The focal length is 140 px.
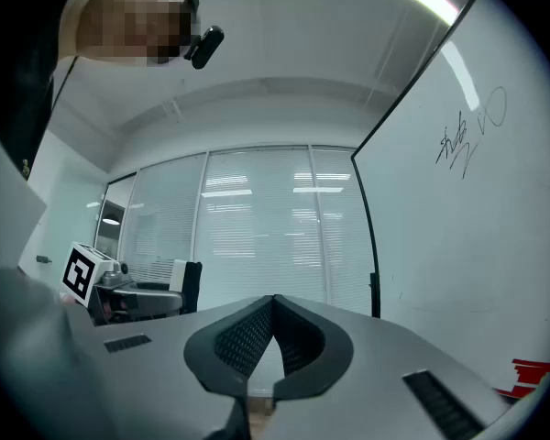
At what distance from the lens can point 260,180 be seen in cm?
122.4

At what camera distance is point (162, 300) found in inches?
5.32

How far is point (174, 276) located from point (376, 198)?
67.0 centimetres

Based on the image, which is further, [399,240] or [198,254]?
[198,254]

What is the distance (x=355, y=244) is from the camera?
104.7 centimetres

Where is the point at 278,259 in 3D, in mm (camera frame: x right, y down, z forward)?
(24, 308, 1038)

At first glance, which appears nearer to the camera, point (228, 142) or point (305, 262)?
point (305, 262)

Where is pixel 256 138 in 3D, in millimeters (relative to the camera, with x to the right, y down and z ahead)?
(-199, -850, 1327)

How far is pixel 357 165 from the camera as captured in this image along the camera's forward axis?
588 millimetres

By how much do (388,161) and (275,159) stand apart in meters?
1.037

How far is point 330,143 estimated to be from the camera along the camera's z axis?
4.213 feet

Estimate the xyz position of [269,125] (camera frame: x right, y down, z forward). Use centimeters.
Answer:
(-6.0, -106.1, 137.6)

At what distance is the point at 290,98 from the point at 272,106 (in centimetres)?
31.0

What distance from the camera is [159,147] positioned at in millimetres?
1399

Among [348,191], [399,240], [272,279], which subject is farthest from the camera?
[348,191]

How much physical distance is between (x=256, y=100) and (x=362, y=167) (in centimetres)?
177.8

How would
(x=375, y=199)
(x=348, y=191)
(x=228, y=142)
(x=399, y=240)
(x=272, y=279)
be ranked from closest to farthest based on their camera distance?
(x=399, y=240) → (x=375, y=199) → (x=272, y=279) → (x=348, y=191) → (x=228, y=142)

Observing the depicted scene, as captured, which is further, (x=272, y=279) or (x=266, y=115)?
(x=266, y=115)

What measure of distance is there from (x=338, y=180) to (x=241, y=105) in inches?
60.94

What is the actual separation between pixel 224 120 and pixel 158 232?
4.785 feet

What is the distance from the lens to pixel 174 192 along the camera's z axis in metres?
1.226

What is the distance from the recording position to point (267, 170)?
1249 millimetres

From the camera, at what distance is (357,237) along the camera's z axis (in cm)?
106.1
